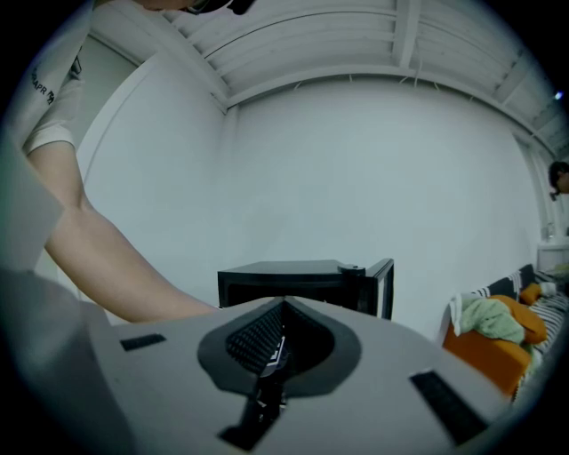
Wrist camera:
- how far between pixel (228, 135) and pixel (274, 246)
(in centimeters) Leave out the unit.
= 117.4
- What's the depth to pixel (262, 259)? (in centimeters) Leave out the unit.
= 93.6
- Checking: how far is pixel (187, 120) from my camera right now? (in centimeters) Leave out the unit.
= 77.4
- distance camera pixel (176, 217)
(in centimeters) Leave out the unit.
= 77.6
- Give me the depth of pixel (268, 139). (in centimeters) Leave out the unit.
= 101.7
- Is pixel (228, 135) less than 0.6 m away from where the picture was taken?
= no
